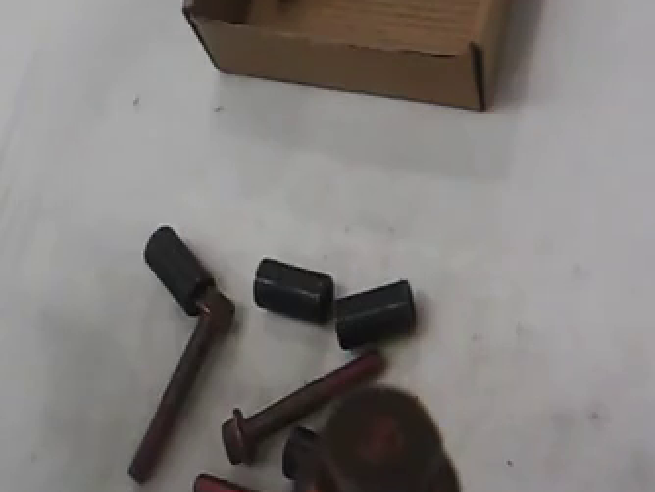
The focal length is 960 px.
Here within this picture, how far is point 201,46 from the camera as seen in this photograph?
0.466 m

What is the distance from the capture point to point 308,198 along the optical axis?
0.442 m

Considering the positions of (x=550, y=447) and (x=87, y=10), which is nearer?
(x=550, y=447)

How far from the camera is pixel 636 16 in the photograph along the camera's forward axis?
1.422 feet

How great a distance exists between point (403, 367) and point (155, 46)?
8.54 inches

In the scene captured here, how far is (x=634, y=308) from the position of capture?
0.379 m

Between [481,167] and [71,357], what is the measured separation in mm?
198

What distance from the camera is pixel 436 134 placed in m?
0.436

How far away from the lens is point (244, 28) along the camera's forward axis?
0.435 metres

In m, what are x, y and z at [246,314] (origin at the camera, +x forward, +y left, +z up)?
(0.426, 0.035, -0.030)

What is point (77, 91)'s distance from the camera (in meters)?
0.508

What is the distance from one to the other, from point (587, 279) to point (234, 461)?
0.519ft

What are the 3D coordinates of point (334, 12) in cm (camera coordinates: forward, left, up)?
(47.7, -0.4, 11.0)

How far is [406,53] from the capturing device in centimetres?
40.3

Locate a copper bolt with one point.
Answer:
(377, 489)

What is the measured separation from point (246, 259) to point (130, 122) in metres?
0.102
